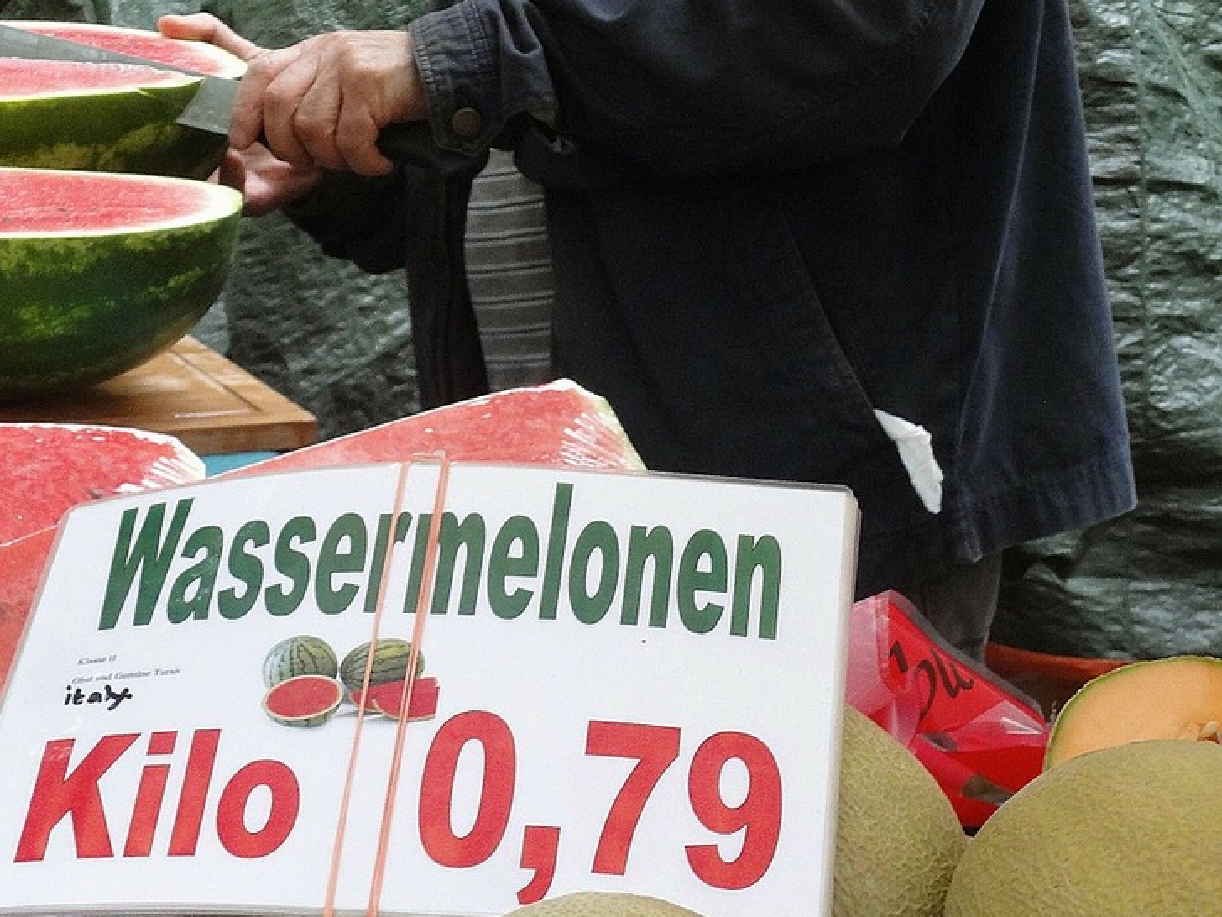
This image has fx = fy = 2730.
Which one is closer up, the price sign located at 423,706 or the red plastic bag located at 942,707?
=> price sign
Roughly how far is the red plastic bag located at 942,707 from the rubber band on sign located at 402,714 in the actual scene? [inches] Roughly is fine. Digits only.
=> 11
